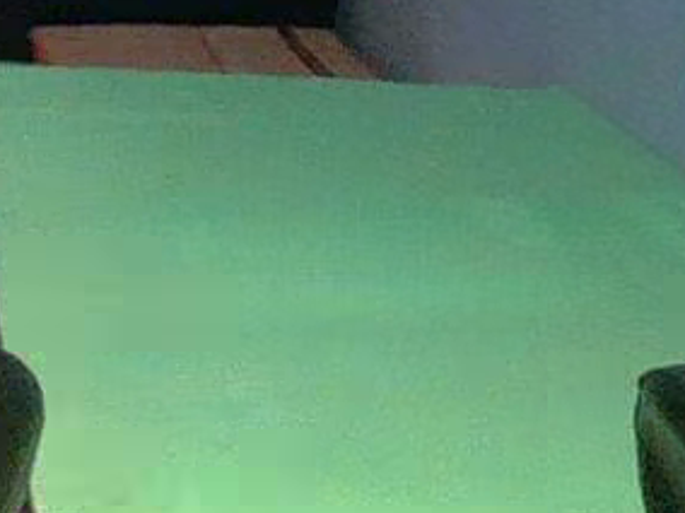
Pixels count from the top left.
What distance is the spot at 220,32 from the camera at? Answer in millimeters. A rough figure will do. Format: JSON
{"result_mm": 997}

how far away is the spot at 143,263 from the camera in this shot
Answer in millimeters. A rough figure will do. Format: JSON
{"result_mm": 452}

Work out how far the spot at 647,297 is from the camera's viewpoint. Answer in millimeters. A rough figure will do. Format: JSON
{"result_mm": 530}

What's farther from the viewpoint: the spot at 464,401 or the spot at 637,432? Format: JSON
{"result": "spot at 464,401"}

Checking: how far is the spot at 305,227 from my camera right now? Answer in millimeters. A rough figure will do. Format: JSON
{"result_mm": 514}

please estimate depth for the spot at 445,466
Answer in millimeters. A rough figure will do. Format: JSON
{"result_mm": 381}

Any idea how far the spot at 143,263 is from the spot at 305,227? Answer in millimeters. A rough figure will do. Format: JSON
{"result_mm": 98}

